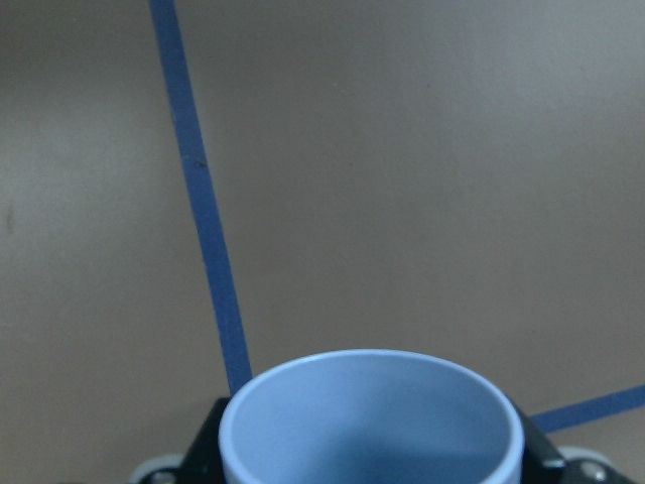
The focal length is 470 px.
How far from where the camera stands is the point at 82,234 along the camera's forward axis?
0.596 ft

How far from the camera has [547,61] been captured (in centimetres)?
21.4

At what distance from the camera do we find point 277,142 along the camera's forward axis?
0.194 m

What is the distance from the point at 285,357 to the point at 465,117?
13.0 cm

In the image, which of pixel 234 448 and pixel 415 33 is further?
pixel 415 33

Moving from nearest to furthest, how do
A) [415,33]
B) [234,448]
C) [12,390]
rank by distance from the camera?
1. [234,448]
2. [12,390]
3. [415,33]

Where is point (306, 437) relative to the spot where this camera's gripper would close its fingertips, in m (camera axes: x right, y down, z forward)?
(-0.018, 0.009, 0.002)

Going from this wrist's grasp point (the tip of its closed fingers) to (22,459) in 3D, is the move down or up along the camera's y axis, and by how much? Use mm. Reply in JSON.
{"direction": "down", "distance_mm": 24}

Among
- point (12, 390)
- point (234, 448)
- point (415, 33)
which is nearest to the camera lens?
point (234, 448)

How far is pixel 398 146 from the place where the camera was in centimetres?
20.2

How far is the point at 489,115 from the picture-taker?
0.686 ft

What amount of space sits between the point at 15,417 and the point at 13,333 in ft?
0.105

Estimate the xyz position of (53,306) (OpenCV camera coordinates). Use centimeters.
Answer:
(-10.4, 2.4, 17.9)

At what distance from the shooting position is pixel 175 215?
0.187m

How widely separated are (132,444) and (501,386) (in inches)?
6.14

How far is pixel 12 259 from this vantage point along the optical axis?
0.583ft

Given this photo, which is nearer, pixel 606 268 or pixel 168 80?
pixel 168 80

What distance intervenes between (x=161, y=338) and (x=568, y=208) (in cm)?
18.7

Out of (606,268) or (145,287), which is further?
(606,268)

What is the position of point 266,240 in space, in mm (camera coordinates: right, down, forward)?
(-24, -1, 193)

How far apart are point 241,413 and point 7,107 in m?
0.146

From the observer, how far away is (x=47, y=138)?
181 millimetres

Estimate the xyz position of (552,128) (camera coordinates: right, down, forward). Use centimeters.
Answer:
(10.5, -5.3, 21.4)

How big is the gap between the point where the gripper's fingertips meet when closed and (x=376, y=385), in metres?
0.014

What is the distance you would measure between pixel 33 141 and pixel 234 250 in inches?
3.43

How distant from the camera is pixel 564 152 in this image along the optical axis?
0.215 metres

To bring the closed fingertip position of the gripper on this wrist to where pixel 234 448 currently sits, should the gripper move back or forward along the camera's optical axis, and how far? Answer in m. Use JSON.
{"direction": "back", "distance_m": 0.032}
